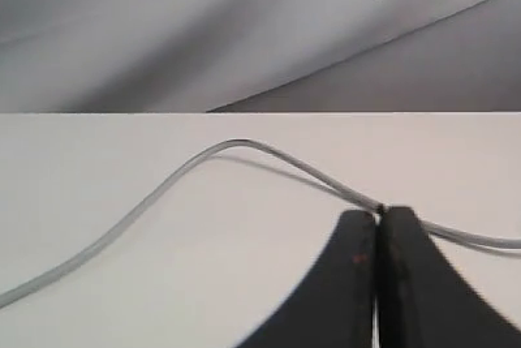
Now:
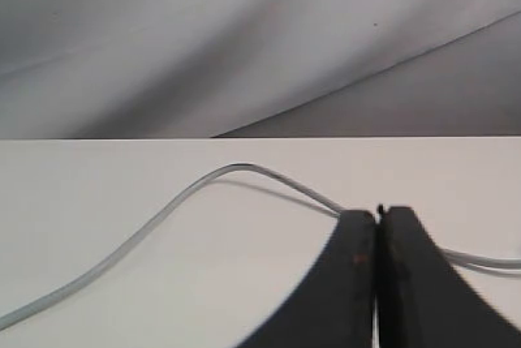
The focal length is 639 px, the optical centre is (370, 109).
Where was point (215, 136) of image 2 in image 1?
[212, 110]
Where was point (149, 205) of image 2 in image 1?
[146, 181]
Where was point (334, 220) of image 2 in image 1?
[334, 198]
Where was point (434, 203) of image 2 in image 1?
[436, 181]
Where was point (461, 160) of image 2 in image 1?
[464, 137]
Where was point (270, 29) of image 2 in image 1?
[269, 0]
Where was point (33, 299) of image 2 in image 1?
[28, 277]
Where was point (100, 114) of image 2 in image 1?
[97, 86]
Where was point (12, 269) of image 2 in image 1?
[6, 246]
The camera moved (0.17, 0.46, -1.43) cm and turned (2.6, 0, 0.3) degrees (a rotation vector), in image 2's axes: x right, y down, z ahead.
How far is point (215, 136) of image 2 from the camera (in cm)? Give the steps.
Match in image 1: (212, 110)
Lens distortion: small
With the camera's turn undone = (212, 110) rotated by (-2.6, 0, -0.3) degrees = (212, 140)
Shift in y = 140 - 136 = 4 px, too small to triangulate
Depth ≈ 95.8 cm
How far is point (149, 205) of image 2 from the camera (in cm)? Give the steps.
Match in image 1: (146, 181)
Lens distortion: small
With the camera's turn undone = (146, 181) rotated by (-2.6, 0, -0.3) degrees = (145, 212)
Shift in y = 212 - 205 = 7 px, too small to triangulate
Depth ≈ 57.4 cm
